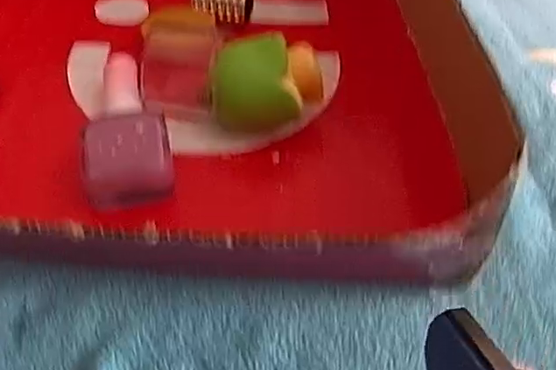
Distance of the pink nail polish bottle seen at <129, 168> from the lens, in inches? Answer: The pink nail polish bottle seen at <129, 168> sits about 7.6 inches away.
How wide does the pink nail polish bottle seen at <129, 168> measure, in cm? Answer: I'd estimate 3.2 centimetres.
